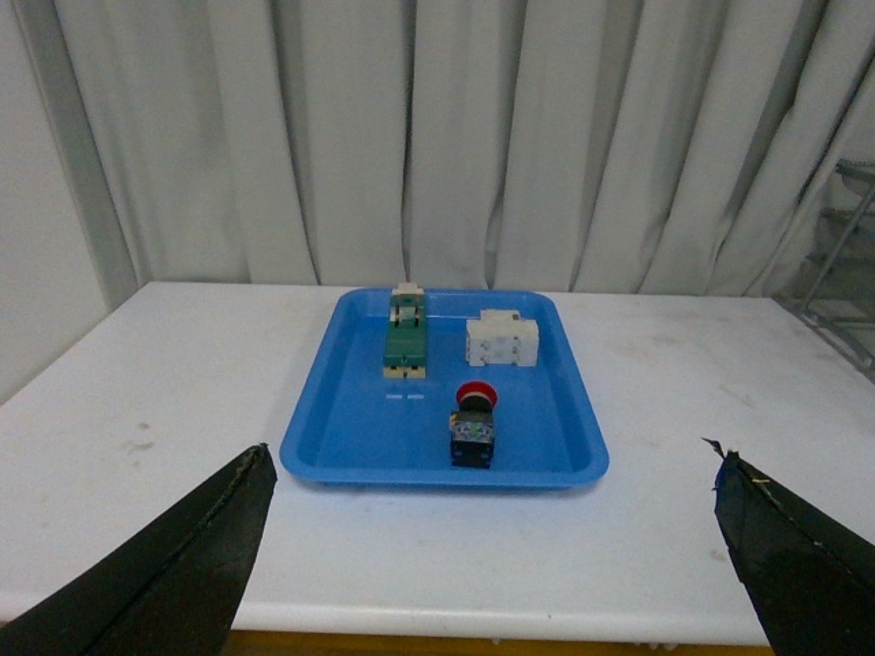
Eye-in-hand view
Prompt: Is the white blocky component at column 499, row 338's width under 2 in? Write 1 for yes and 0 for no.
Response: 0

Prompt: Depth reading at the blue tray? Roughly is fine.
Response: Maybe 20 in.

